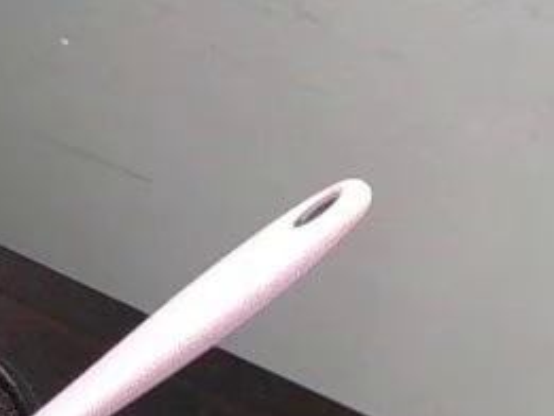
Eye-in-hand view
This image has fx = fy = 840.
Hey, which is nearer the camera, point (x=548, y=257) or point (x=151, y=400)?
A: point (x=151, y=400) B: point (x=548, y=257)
A

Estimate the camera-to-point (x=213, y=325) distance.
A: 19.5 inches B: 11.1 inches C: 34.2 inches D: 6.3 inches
D

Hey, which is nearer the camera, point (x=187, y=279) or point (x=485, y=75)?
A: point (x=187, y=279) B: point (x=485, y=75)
B

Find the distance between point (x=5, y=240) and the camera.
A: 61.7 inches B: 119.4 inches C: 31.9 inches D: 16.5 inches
C

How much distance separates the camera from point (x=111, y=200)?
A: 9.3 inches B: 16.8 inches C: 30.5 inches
C

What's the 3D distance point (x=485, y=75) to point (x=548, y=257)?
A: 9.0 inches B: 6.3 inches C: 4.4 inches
B

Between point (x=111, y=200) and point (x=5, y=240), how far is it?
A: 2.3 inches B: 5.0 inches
B

